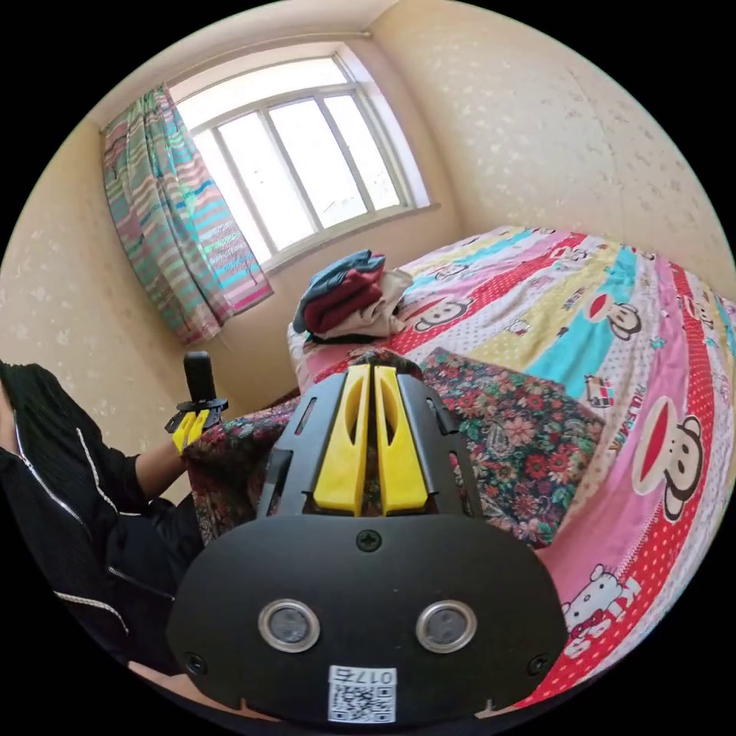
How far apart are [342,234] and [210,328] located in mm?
1035

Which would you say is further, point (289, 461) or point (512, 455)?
point (512, 455)

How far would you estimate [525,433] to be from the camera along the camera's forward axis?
21.8cm

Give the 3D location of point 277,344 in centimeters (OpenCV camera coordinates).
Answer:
(-65.7, -23.4, 146.9)

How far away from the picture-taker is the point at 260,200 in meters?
1.112

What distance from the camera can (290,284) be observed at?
1313 mm

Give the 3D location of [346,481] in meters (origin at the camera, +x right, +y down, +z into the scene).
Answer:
(-0.007, 0.033, 0.064)

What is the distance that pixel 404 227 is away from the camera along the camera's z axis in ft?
4.573

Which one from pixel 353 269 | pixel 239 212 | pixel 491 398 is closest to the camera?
pixel 491 398

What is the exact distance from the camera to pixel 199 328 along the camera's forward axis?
96.0cm

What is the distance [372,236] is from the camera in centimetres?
135.7

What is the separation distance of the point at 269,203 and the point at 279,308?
2.664ft

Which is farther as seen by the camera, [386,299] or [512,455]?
[386,299]

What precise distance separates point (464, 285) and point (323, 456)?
2.572ft

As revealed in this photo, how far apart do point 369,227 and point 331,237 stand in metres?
0.283

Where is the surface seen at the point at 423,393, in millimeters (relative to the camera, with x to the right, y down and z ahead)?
(25, 8, 97)

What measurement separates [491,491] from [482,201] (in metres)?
1.974

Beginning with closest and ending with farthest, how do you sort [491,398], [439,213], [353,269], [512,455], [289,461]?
[289,461], [512,455], [491,398], [353,269], [439,213]

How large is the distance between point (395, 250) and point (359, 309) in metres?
1.189

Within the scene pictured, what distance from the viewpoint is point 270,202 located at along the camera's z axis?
114.7 cm

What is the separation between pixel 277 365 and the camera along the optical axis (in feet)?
5.050

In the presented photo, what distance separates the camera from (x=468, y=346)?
45.0cm
